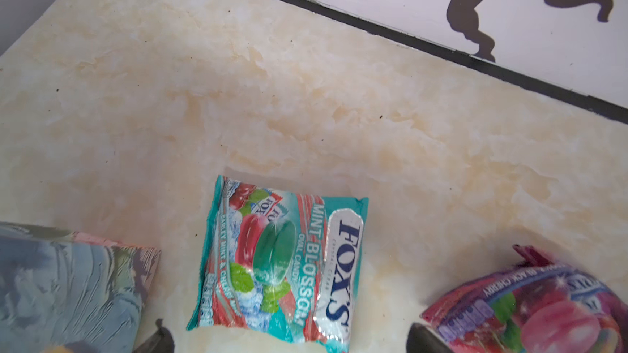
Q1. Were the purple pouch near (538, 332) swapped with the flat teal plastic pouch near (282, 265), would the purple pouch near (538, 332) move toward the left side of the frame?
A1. yes

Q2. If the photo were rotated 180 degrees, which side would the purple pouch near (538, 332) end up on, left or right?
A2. left

